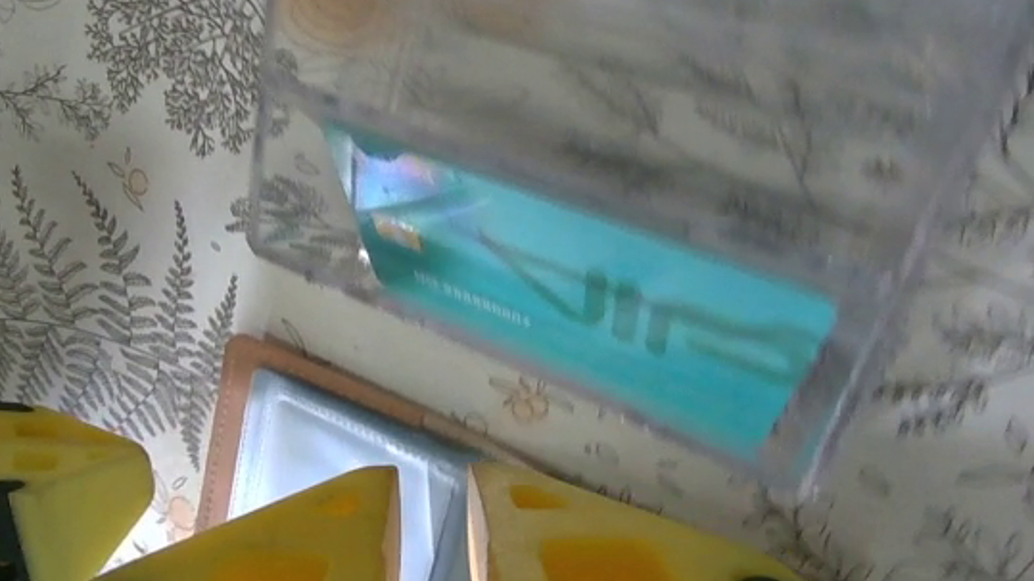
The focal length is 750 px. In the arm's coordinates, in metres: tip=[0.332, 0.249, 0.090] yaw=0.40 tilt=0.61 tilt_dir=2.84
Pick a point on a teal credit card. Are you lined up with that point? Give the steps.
Teal credit card: at (634, 302)
Spot straight below the gripper: (577, 379)
Offset right in the picture ≈ 0.015 m
Offset up in the picture ≈ 0.020 m
Picture right, in the arm's axes = (cos(yaw), sin(yaw)) = (cos(0.40), sin(0.40)) = (0.921, 0.389)
Picture up, in the arm's axes = (-sin(yaw), cos(yaw)) = (-0.389, 0.921)
Move = offset right · picture right + offset up · picture up = 0.015 · (0.921, 0.389) + 0.020 · (-0.389, 0.921) = (0.006, 0.024) m
Goal = tip + move = (0.332, 0.249) + (0.006, 0.024) = (0.338, 0.273) m
Distance to move = √(0.006² + 0.024²) = 0.025 m
Lined up (within 0.02 m)? 0.025 ≥ 0.02, so no
